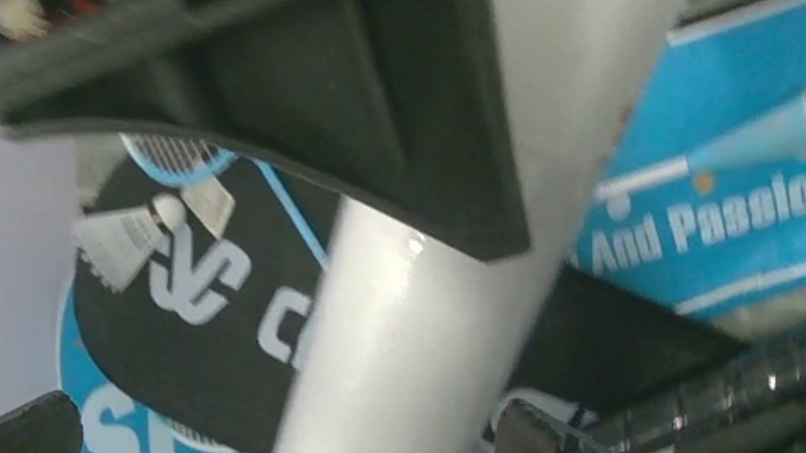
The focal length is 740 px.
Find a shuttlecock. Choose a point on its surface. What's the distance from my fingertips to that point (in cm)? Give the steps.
Where the fingertips would meet: at (283, 406), depth ≈ 14.9 cm
Shuttlecock: at (117, 238), depth ≈ 54.8 cm
Forward = object depth − fingertip depth = 54.8 − 14.9 = 39.9 cm
Right of the fingertips ≈ -14.1 cm
Down from the fingertips ≈ -7.9 cm
Total distance = √(forward² + right² + down²) = √(39.9² + (-14.1)² + (-7.9)²) = 43.0 cm
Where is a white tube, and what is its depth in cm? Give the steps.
Location: (423, 319)
Edge pixels: (322, 286), (509, 367)
Size in the image = √((509 − 322)² + (367 − 286)²) = 204 px
Real size ≈ 6.0 cm
Depth = focal length × real size ÷ size in the image = 740 × 6.0 ÷ 204 = 21.8 cm
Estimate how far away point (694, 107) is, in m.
0.32
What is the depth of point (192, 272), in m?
0.55
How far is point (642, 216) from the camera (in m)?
0.34
